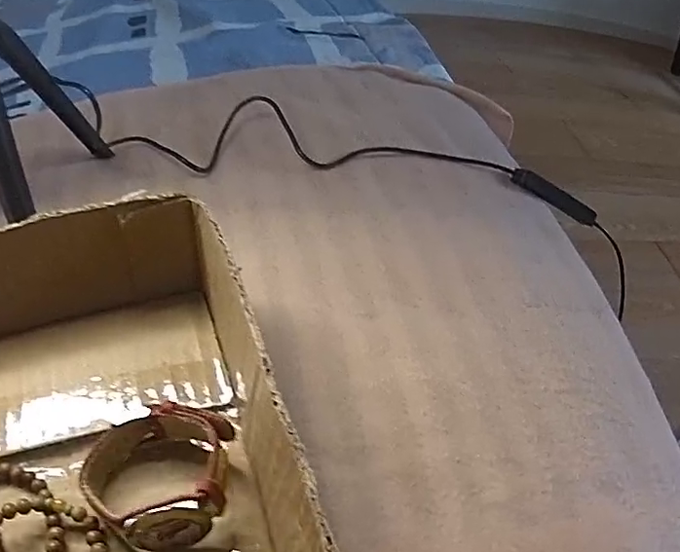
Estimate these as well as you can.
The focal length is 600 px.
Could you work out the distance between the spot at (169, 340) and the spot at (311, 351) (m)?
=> roughly 0.068 metres
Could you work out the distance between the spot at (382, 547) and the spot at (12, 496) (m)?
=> roughly 0.158 metres
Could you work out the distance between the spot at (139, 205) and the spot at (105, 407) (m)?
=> roughly 0.094 metres
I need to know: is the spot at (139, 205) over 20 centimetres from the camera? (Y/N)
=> Y
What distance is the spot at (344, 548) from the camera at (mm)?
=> roughly 215 millimetres
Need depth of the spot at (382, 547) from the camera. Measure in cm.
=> roughly 21.6 centimetres
